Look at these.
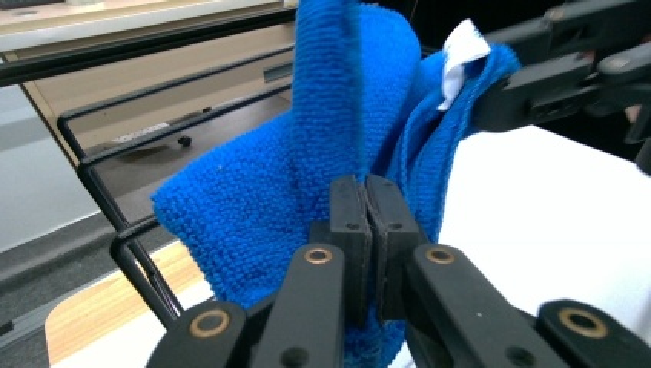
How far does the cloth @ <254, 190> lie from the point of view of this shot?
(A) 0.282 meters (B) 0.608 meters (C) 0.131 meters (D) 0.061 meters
C

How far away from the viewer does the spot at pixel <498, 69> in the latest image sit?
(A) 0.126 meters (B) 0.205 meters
A

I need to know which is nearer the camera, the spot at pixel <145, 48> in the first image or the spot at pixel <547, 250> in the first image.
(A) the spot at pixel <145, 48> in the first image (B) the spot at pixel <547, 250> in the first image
B

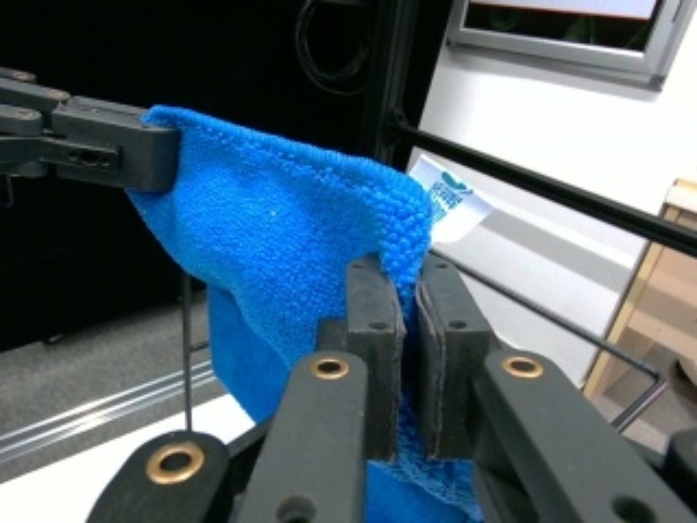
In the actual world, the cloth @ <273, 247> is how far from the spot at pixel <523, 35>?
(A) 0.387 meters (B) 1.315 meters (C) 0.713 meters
B

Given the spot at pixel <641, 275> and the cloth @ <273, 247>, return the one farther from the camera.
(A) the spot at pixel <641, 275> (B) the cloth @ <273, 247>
A

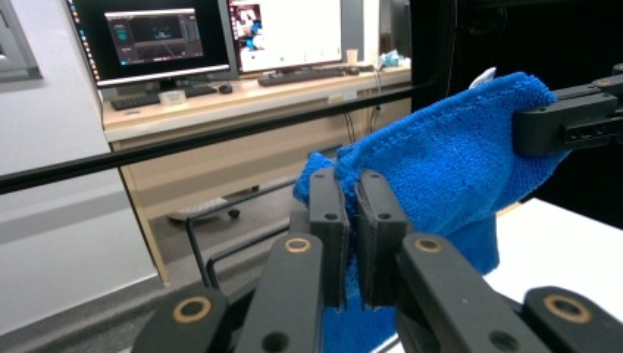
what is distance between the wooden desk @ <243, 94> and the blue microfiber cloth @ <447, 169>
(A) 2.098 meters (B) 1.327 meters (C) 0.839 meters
B

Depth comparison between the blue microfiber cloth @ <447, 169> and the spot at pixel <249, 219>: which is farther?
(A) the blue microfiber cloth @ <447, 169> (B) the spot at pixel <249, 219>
B

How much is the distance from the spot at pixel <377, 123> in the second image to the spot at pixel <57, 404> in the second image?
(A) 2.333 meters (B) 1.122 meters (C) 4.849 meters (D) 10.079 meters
B

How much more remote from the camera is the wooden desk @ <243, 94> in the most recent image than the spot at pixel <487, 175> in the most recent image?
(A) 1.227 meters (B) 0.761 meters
A

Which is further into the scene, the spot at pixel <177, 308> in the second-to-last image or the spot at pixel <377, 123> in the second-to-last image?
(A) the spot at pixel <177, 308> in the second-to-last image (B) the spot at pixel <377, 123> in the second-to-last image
A

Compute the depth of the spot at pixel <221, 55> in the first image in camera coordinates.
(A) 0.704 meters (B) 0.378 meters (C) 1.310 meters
C

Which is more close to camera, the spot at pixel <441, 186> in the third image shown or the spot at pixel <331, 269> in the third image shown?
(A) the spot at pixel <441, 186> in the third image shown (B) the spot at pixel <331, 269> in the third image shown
B

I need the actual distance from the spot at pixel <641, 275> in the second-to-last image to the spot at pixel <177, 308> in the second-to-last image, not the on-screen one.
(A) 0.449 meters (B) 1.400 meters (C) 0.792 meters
B

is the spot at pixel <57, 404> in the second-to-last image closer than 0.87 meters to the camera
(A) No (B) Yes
A

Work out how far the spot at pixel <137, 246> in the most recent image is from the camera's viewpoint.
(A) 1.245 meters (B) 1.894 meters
A

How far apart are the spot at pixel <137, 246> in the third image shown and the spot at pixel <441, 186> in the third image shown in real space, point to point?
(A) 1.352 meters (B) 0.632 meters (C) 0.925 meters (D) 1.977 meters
A

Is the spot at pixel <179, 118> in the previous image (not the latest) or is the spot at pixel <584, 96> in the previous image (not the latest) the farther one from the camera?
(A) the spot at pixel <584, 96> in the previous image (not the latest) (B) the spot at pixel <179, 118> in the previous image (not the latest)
A

